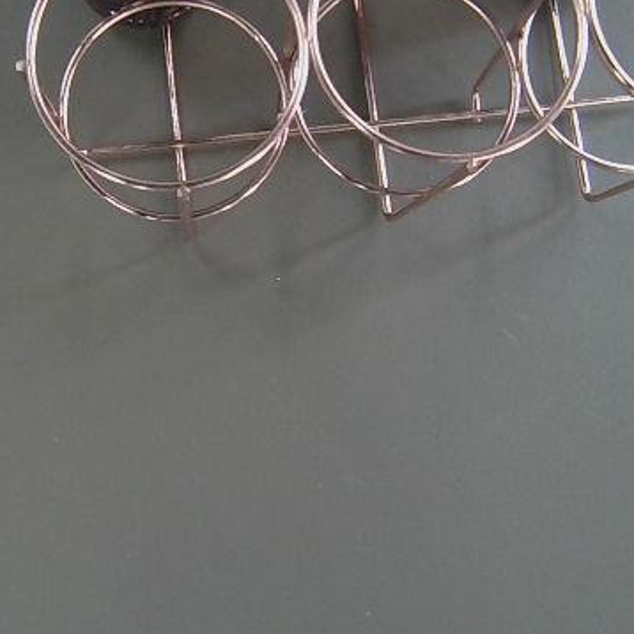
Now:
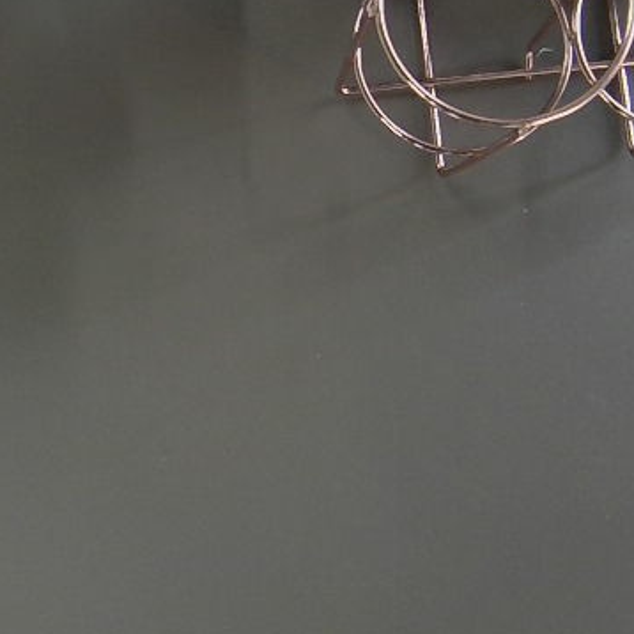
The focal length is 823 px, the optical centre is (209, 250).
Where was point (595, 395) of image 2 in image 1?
[353, 477]
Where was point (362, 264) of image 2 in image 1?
[105, 337]
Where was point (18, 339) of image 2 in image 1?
out of view
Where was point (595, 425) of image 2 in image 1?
[354, 510]
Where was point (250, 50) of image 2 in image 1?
out of view
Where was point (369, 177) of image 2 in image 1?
[114, 244]
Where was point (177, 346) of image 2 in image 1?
out of view
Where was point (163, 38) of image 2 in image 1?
out of view
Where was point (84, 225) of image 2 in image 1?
out of view
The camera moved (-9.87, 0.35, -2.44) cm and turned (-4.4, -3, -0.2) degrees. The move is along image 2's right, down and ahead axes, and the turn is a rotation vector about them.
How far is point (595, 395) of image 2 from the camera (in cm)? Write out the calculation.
In image 1: (353, 477)
Lens distortion: small
Without the rotation = (353, 477) rotated by (4.4, 3, 0.2) degrees = (394, 413)
Shift in x = 394 - 595 = -201 px
Pixels from centre = 394 - 209 = 185 px
Depth = (focal length * move right - pixels from centre * move ahead) / shift = (823 * (-9.87) - 185 * (-2.44)) / (-201) = (-8123.01 - (-451.4)) / (-201) = -7671.61 / (-201) = 38.2 cm
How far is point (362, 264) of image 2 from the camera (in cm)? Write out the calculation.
In image 1: (105, 337)
Lens distortion: small
Without the rotation = (105, 337) rotated by (4.4, 3, 0.2) degrees = (149, 273)
Shift in x = 149 - 362 = -213 px
Pixels from centre = 149 - 209 = -60 px
Depth = (focal length * move right - pixels from centre * move ahead) / shift = (823 * (-9.87) - (-60) * (-2.44)) / (-213) = (-8123.01 - 146.4) / (-213) = -8269.41 / (-213) = 38.8 cm
